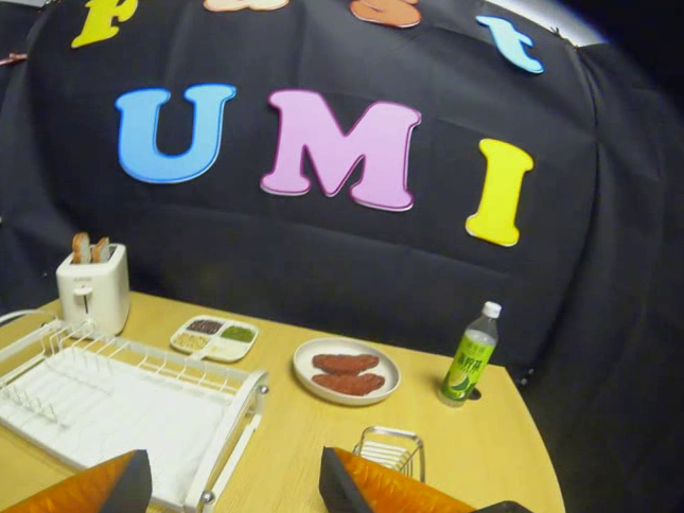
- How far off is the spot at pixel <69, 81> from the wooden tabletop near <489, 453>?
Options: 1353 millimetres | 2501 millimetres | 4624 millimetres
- 1353 millimetres
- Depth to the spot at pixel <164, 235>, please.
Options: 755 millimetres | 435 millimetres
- 755 millimetres
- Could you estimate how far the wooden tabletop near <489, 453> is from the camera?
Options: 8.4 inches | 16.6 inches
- 16.6 inches
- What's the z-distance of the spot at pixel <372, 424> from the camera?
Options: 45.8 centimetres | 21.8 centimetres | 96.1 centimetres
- 45.8 centimetres
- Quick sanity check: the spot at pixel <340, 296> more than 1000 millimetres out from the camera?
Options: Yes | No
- No
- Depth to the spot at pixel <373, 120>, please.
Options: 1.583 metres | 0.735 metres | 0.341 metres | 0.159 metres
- 0.735 metres
